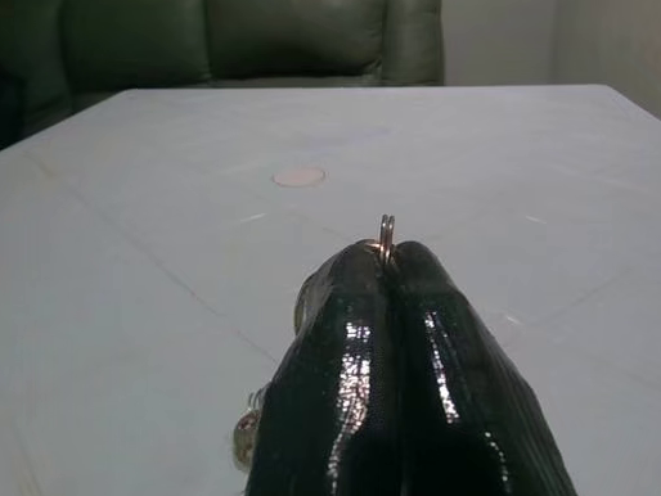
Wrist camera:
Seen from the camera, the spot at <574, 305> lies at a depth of 0.284m.
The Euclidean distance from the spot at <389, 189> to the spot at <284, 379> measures 0.392m.
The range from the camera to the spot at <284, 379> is 0.065m.
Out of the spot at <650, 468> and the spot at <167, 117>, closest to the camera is the spot at <650, 468>.
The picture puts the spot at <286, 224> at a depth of 0.402m.
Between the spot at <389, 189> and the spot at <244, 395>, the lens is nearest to the spot at <244, 395>.
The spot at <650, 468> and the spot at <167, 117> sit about 0.775m from each other.
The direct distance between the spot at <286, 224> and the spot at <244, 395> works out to 0.181m.
